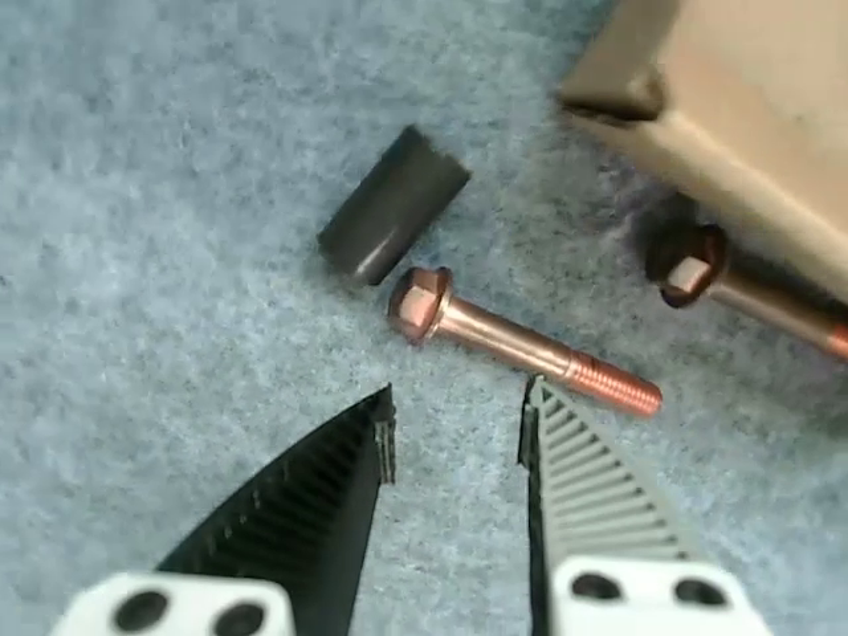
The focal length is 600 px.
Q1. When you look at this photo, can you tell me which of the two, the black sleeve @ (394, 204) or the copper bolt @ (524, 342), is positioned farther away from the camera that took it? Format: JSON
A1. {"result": "copper bolt"}

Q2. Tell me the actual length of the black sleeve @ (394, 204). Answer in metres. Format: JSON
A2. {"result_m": 0.03}

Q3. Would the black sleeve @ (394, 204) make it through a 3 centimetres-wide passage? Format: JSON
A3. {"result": true}

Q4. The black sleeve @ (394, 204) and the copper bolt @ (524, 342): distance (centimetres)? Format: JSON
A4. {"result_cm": 5}

